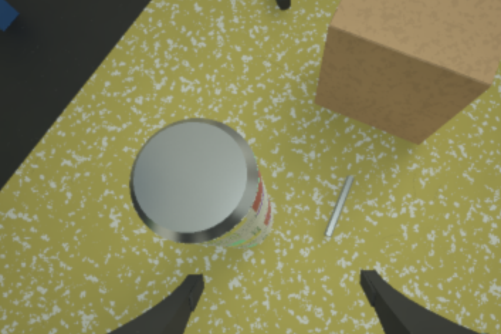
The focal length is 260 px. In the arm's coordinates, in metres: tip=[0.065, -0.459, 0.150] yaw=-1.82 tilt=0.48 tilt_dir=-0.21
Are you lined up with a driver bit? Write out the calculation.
Driver bit: pixel (338, 206)
Spot straight below the gripper: (283, 269)
Error right in the image ≈ 0.049 m
Error up in the image ≈ 0.052 m
Image right, in the arm's axes = (cos(yaw), sin(yaw)) = (cos(-1.82), sin(-1.82)) = (-0.247, -0.969)
Image up, in the arm's axes = (-sin(yaw), cos(yaw)) = (0.969, -0.247)
Move = error right · image right + error up · image up = 0.049 · (-0.247, -0.969) + 0.052 · (0.969, -0.247) = (0.038, -0.060) m
Goal = tip + move = (0.065, -0.459) + (0.038, -0.060) = (0.103, -0.519) m
Length of the move = √(0.038² + (-0.060)²) = 0.071 m
Lined up (within 0.02 m)? 0.071 ≥ 0.02, so no
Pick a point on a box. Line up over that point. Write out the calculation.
Box: pixel (410, 47)
Spot straight below the gripper: (283, 269)
Error right in the image ≈ 0.082 m
Error up in the image ≈ 0.135 m
Image right, in the arm's axes = (cos(yaw), sin(yaw)) = (cos(-1.82), sin(-1.82)) = (-0.247, -0.969)
Image up, in the arm's axes = (-sin(yaw), cos(yaw)) = (0.969, -0.247)
Move = error right · image right + error up · image up = 0.082 · (-0.247, -0.969) + 0.135 · (0.969, -0.247) = (0.111, -0.113) m
Goal = tip + move = (0.065, -0.459) + (0.111, -0.113) = (0.176, -0.572) m
Length of the move = √(0.111² + (-0.113)²) = 0.158 m
Lined up to begin with (within 0.02 m)? 0.158 ≥ 0.02, so no
